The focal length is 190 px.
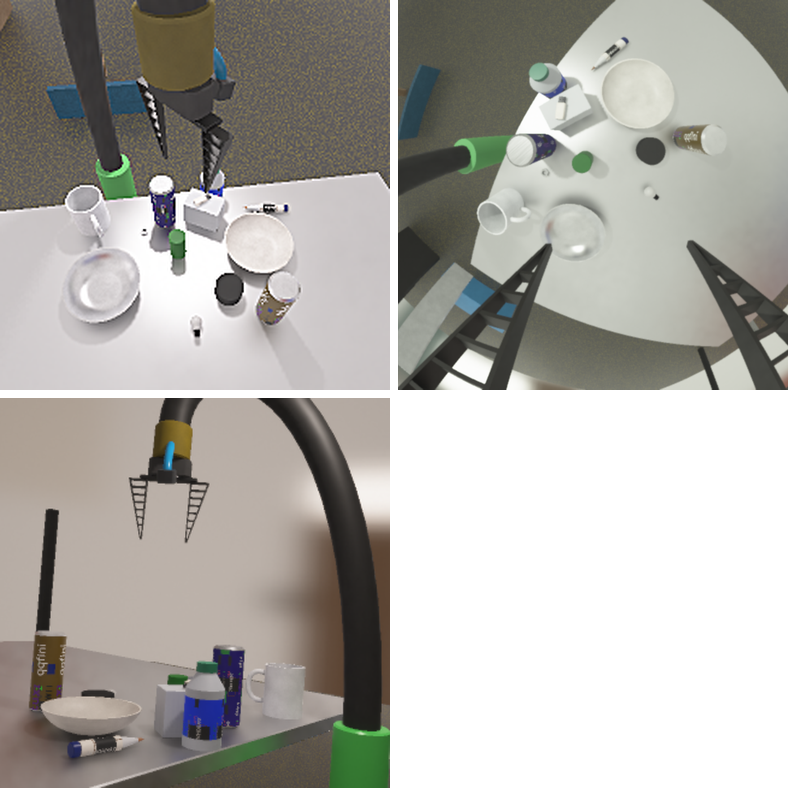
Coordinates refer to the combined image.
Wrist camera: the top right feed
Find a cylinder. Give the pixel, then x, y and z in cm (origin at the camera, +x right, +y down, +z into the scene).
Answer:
(582,161), at (-1.8, -5.8, 32.7)

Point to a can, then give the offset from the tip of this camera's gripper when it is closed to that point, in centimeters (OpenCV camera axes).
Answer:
(529, 148), offset (-11.0, -9.9, 16.0)

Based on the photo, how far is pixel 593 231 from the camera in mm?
441

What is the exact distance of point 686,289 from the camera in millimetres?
508

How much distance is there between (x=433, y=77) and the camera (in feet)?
2.806

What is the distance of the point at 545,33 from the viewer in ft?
2.706

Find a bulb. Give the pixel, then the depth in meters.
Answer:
[651,192], 0.388 meters

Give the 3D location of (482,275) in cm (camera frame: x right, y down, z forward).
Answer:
(-106.3, 75.6, 143.4)

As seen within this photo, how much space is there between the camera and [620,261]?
0.475 meters

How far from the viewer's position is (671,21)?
27.6 cm

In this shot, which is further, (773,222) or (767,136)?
(773,222)

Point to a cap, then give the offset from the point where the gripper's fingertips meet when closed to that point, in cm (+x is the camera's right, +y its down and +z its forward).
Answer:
(651, 150), offset (10.0, -11.9, 25.1)

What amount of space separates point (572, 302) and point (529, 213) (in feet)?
1.152

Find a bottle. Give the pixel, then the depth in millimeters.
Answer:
(548,79), 258 millimeters

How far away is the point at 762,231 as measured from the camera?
0.433m

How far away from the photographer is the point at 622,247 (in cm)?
46.0

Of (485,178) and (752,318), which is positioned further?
(485,178)

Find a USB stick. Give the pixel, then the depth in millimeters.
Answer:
(560,108), 291 millimeters

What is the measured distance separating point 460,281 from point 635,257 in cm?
171.6

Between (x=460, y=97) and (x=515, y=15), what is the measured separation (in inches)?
26.96

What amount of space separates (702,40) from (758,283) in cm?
92.9

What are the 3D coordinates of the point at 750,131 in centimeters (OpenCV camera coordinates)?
(41.1, -16.9, 34.4)
